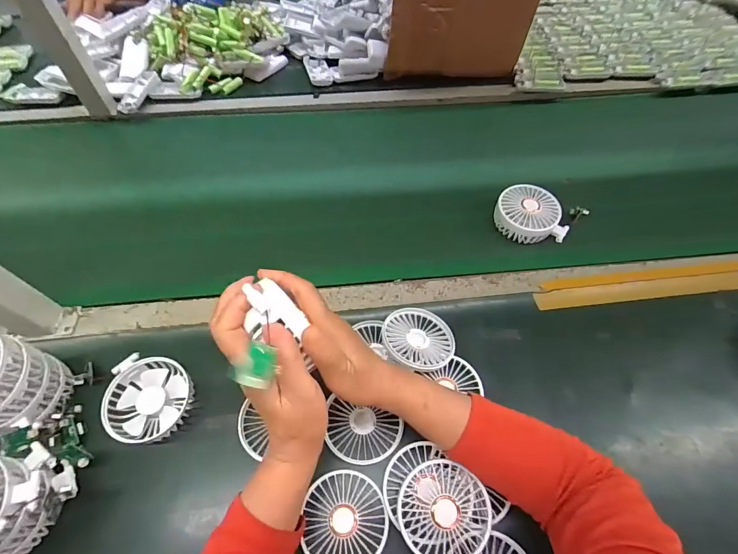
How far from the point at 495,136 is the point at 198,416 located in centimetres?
72.1

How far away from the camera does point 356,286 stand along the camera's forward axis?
0.518m

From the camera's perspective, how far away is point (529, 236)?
54.8 centimetres

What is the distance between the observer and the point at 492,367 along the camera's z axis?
0.469 meters

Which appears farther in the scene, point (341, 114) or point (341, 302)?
point (341, 114)

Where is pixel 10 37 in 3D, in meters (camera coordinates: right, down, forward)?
(-0.841, -0.563, 0.896)

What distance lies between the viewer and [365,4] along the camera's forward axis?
0.812m

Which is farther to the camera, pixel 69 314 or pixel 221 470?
pixel 69 314

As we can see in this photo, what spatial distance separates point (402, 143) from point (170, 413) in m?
0.552

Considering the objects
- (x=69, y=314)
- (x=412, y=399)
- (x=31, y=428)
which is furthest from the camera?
(x=69, y=314)

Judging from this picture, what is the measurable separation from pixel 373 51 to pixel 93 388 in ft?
2.309

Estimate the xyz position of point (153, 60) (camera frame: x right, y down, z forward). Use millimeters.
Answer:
(-420, -422, 745)

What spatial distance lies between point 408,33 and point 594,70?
16.08 inches

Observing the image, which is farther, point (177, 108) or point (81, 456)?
point (177, 108)

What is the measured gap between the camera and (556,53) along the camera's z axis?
2.745ft

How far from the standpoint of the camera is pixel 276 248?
765mm

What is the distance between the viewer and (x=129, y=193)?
664mm

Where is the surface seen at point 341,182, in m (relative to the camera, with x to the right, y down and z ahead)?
(-0.053, -0.182, 0.735)

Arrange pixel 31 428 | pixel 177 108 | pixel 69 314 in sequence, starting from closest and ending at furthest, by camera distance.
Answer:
1. pixel 31 428
2. pixel 69 314
3. pixel 177 108

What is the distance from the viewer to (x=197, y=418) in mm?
432

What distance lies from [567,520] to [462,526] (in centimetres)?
9.7

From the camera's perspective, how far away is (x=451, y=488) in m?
0.368

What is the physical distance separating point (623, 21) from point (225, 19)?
91.6 cm
